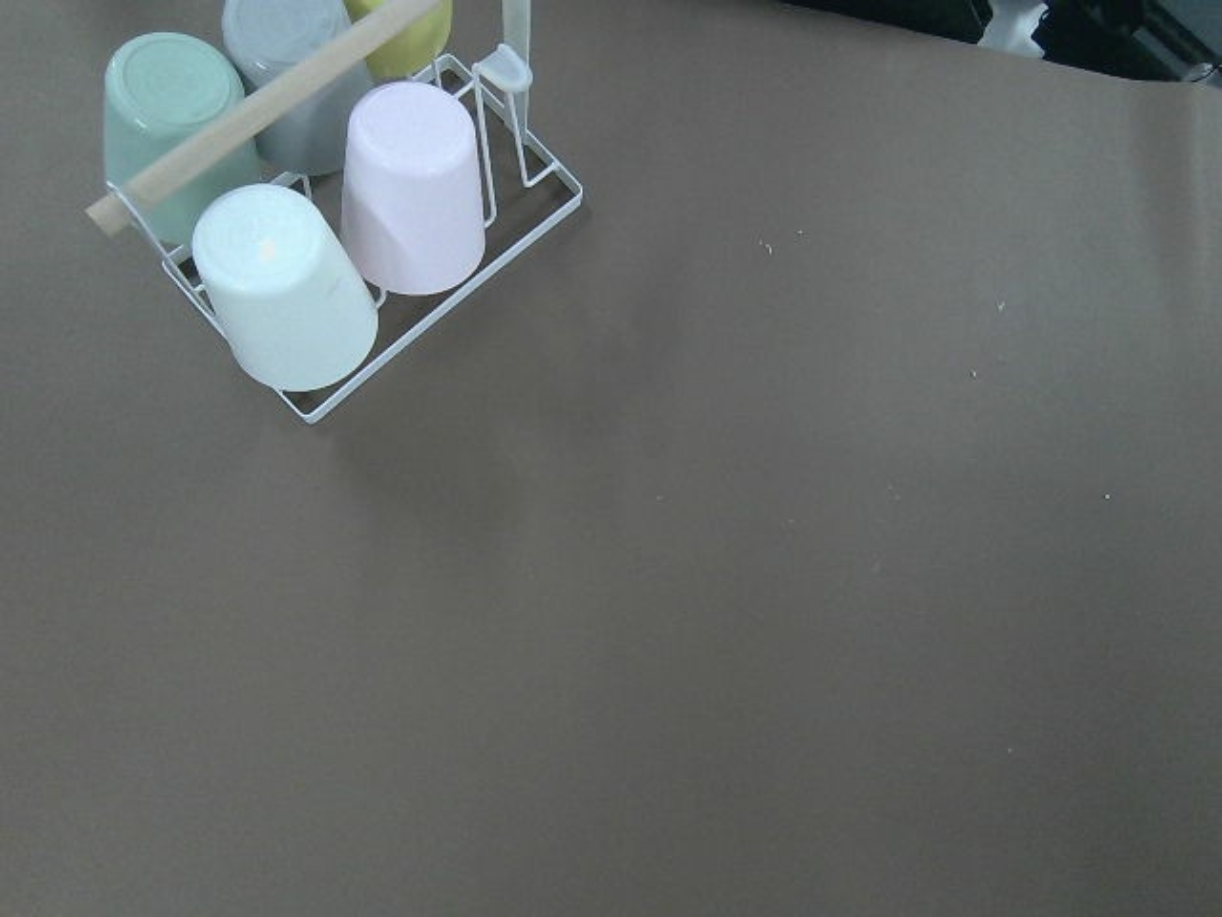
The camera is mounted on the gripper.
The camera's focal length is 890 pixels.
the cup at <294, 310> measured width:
6 cm.
